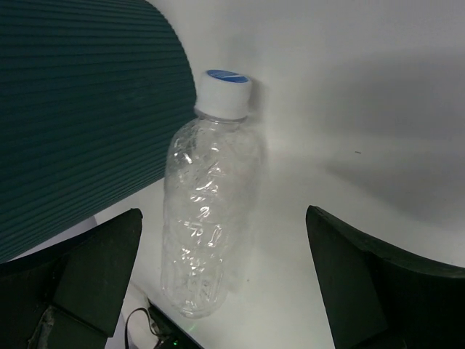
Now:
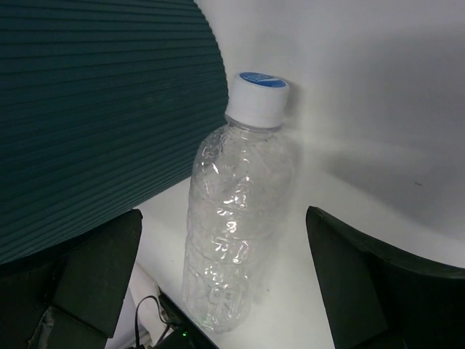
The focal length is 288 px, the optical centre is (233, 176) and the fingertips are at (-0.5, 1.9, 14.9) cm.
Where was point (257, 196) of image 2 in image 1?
[227, 182]
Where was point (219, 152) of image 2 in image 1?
[191, 143]
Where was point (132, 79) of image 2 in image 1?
[104, 78]
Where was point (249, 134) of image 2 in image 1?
[217, 125]
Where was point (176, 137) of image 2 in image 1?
[148, 132]
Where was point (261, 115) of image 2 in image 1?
[228, 108]
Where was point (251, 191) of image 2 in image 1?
[221, 177]
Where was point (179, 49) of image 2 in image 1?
[146, 52]
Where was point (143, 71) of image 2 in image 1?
[114, 71]
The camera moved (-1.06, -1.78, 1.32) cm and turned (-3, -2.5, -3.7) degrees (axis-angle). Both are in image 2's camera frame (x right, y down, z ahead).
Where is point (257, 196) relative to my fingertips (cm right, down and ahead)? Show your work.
In image 1: (227, 182)
Lens distortion: small
Corrected for the turn = (227, 182) rotated by (3, 2.5, 3.7) degrees = (240, 167)
Shift in y = 167 - 196 = -29 px
Pixels from centre = 167 - 176 = -9 px
Depth = (focal length * move down - pixels from centre * move ahead) / shift = (288 * (-1.78) - (-9) * 1.32) / (-29) = (-512.64 - (-11.88)) / (-29) = -500.76 / (-29) = 17.3 cm
Right of the camera = (x - centre x) * depth / focal length = (257 - 233) * 17.3 / 288 = 1.4 cm
Down from the camera = (y - centre y) * depth / focal length = (196 - 176) * 17.3 / 288 = 1.2 cm
From the fingertips = (right, down, depth) - fingertips = (1.4, 1.2, 17.3) - (-0.5, 1.9, 14.9) = (1.9, -0.7, 2.4) cm
Between the fingers? no
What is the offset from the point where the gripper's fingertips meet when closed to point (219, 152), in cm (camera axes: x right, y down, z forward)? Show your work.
In image 1: (191, 143)
Lens distortion: small
Corrected for the turn = (191, 143) rotated by (3, 2.5, 3.7) degrees = (206, 126)
Shift in y = 126 - 152 = -26 px
Pixels from centre = 126 - 176 = -50 px
Depth = (focal length * move down - pixels from centre * move ahead) / shift = (288 * (-1.78) - (-50) * 1.32) / (-26) = (-512.64 - (-66)) / (-26) = -446.64 / (-26) = 17.2 cm
Right of the camera = (x - centre x) * depth / focal length = (219 - 233) * 17.2 / 288 = -0.8 cm
Down from the camera = (y - centre y) * depth / focal length = (152 - 176) * 17.2 / 288 = -1.4 cm
From the fingertips = (right, down, depth) - fingertips = (-0.8, -1.4, 17.2) - (-0.5, 1.9, 14.9) = (-0.3, -3.3, 2.3) cm
Between the fingers? no
